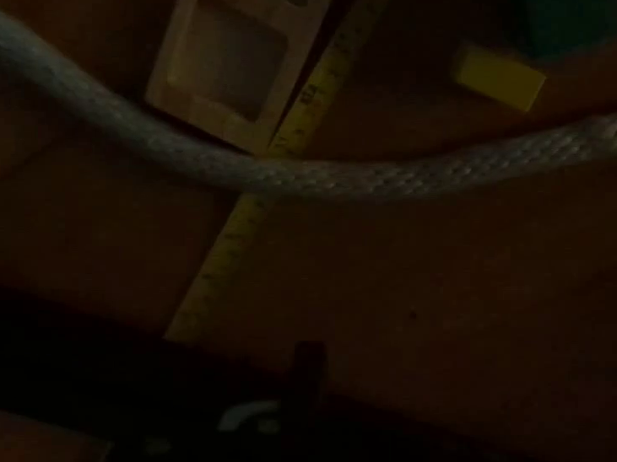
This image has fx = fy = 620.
**i wonder if the yellow block at column 499, row 78 is wider than 2 in
Write 1 for yes and 0 for no.**
0

